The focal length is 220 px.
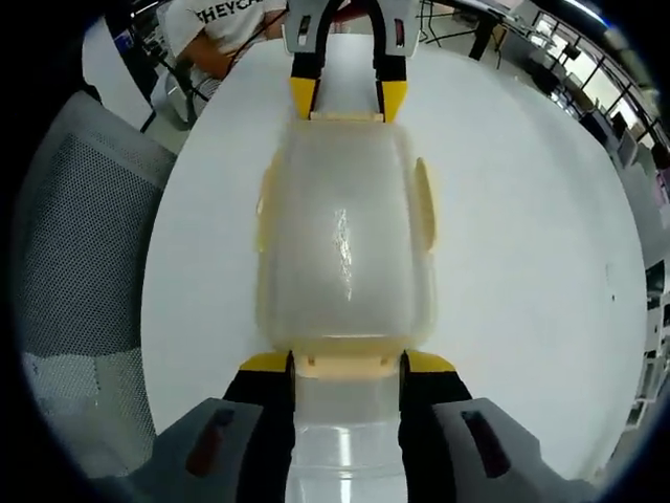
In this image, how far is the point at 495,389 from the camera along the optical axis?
0.385ft

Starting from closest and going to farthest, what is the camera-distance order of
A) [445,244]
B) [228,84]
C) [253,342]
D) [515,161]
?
[253,342]
[445,244]
[515,161]
[228,84]

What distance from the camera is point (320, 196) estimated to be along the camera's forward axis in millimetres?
151

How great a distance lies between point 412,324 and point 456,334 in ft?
0.114

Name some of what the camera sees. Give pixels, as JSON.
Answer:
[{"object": "seated person", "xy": [225, 25]}]

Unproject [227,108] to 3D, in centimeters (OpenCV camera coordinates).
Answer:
(-13.1, -16.7, 18.6)

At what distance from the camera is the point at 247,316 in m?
0.130

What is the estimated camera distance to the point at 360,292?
0.135 m

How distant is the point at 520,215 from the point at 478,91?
0.220 metres

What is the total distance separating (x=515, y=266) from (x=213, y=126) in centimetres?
32.1

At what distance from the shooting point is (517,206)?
0.160 m

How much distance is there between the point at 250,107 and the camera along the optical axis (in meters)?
0.184

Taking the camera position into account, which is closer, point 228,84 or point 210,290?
point 210,290

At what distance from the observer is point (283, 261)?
139mm

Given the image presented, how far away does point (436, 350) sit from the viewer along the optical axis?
127 mm

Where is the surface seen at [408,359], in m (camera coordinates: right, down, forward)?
(0.032, 0.051, 0.096)

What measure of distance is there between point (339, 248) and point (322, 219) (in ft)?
0.077

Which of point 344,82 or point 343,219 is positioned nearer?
point 343,219
